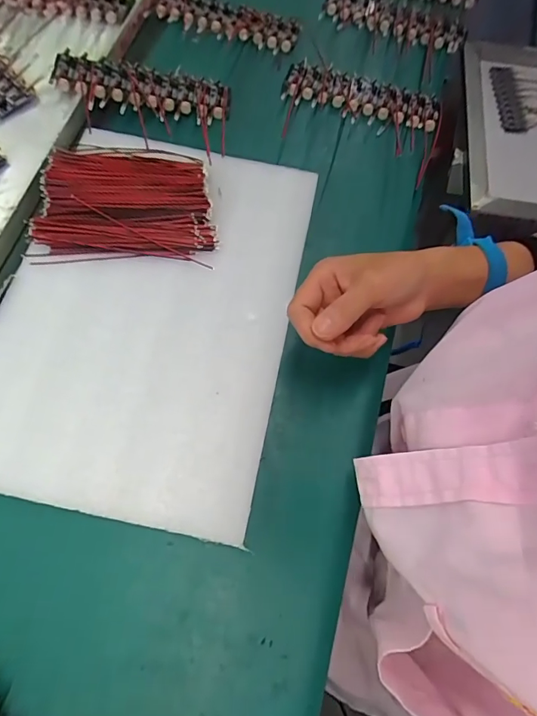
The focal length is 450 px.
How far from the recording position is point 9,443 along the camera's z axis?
30.6 cm

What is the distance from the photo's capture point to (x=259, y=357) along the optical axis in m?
0.345

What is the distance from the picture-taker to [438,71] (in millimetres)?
487

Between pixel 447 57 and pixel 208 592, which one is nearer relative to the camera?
pixel 208 592

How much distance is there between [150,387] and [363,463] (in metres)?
0.159

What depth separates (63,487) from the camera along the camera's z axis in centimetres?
30.1

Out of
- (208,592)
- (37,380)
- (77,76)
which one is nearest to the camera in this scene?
(208,592)

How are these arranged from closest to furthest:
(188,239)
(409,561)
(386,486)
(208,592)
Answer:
(409,561), (386,486), (208,592), (188,239)

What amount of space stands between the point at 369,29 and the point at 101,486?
0.552 m

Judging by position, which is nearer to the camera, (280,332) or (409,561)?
(409,561)

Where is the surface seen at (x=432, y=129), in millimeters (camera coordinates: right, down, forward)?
(166, -232, 450)

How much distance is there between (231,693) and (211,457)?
0.138m

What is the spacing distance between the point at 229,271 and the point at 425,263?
0.152 meters

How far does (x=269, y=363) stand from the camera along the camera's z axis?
344mm

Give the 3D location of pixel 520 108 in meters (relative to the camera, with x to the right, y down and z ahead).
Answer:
(0.476, -0.472, 0.840)

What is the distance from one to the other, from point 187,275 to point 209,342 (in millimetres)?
62

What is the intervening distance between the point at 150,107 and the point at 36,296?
0.688 ft

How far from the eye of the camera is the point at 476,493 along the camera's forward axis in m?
0.224

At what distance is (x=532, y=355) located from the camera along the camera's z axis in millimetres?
231

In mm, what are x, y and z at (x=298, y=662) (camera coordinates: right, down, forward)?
(18, 184, 280)

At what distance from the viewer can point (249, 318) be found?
0.355 metres

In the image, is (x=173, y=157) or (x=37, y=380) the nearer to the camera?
(x=37, y=380)

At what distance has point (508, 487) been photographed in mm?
216
